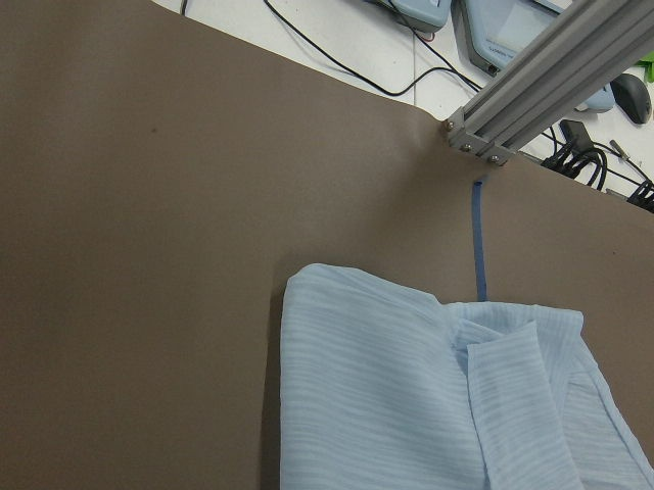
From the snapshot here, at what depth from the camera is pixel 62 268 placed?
0.868ft

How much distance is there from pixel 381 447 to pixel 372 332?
7.2 centimetres

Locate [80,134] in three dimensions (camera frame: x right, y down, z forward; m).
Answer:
(-0.157, -0.072, 0.301)

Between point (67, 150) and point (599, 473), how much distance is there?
0.452m

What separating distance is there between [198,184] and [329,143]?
0.387 ft

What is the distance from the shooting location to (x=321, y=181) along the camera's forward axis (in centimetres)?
36.8

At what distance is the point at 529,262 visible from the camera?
43.4 cm

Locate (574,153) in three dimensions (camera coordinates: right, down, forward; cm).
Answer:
(36.2, -13.8, 69.5)

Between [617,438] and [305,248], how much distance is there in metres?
0.308

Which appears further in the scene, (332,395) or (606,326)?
(606,326)

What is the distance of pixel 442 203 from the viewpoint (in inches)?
16.36

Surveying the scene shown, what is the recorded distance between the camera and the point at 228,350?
0.943 feet

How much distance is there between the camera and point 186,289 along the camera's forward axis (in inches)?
11.43

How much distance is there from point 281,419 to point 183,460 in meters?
0.058

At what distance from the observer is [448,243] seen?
40.0 centimetres

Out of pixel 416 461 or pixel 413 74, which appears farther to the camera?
pixel 413 74

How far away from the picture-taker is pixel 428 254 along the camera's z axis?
38.7 centimetres

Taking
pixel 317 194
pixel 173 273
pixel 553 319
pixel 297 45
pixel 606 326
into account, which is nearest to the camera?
pixel 173 273

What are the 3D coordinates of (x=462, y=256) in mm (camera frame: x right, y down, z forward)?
(114, 8, 401)

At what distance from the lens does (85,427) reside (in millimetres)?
239

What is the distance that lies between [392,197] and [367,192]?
24mm

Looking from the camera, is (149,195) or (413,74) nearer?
(149,195)

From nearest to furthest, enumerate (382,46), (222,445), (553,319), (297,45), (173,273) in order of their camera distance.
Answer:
(222,445) → (173,273) → (553,319) → (297,45) → (382,46)
